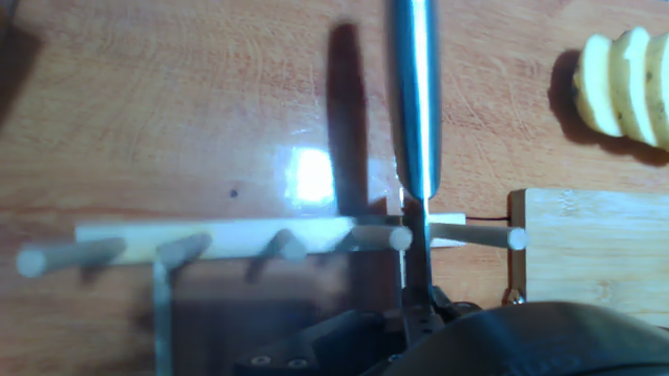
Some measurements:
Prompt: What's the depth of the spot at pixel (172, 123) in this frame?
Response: Looks like 0.275 m.

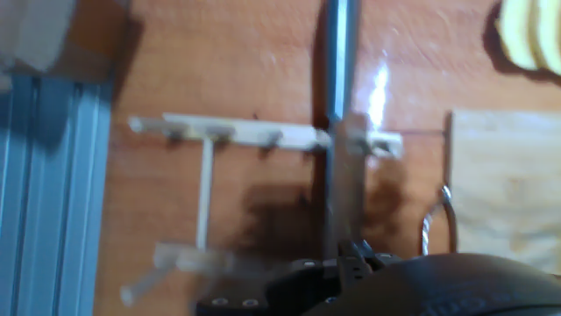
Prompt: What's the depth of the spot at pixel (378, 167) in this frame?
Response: Looks like 0.359 m.

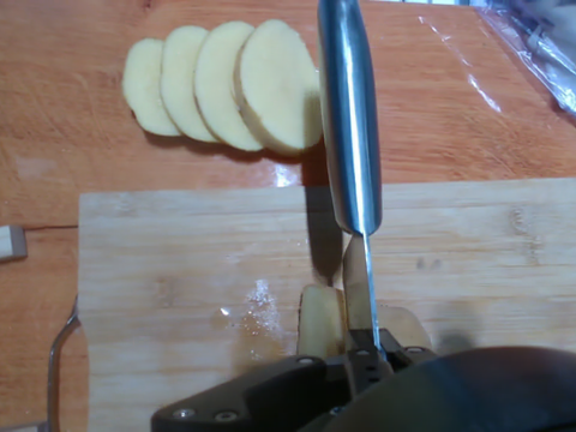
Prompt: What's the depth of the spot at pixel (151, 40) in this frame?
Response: Looks like 0.347 m.

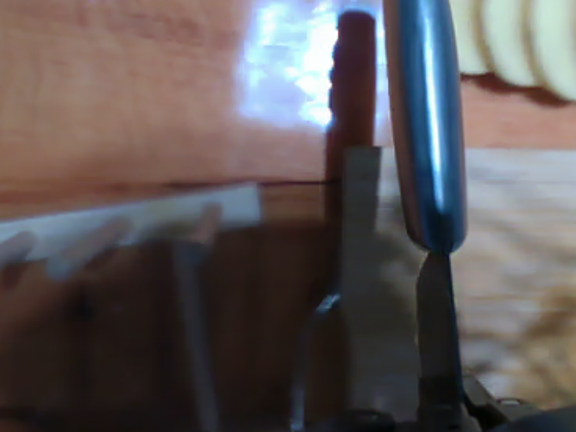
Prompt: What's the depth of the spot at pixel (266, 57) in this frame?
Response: Looks like 0.341 m.

